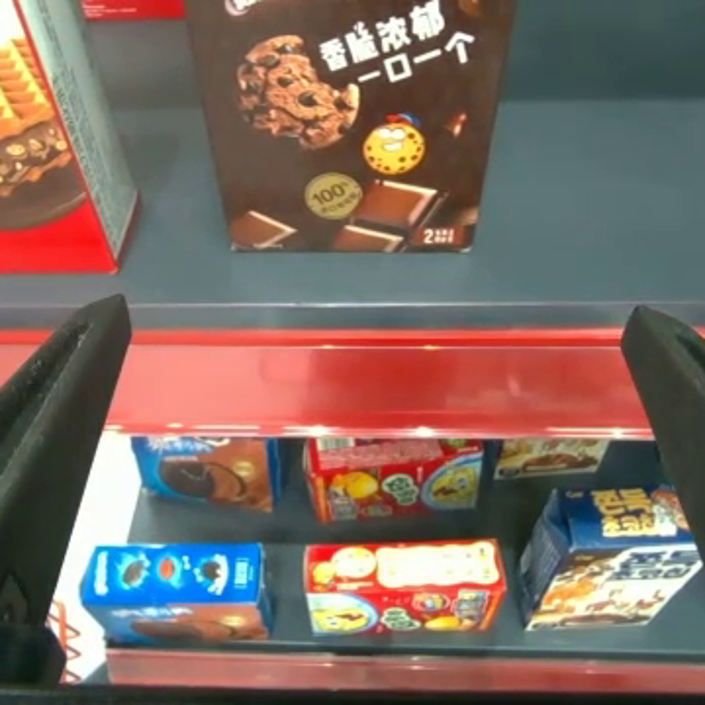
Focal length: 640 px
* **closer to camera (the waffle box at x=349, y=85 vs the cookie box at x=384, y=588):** waffle box
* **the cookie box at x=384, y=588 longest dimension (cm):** 15
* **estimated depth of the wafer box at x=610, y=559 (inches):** 17
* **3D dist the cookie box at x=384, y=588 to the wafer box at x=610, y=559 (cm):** 16
